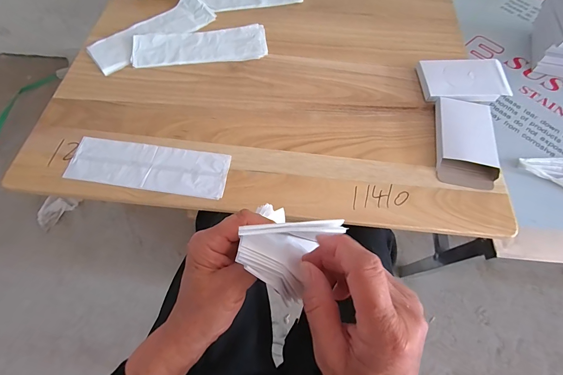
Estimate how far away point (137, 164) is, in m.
0.473
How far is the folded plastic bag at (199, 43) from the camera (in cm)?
60.0
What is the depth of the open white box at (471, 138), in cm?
48.8
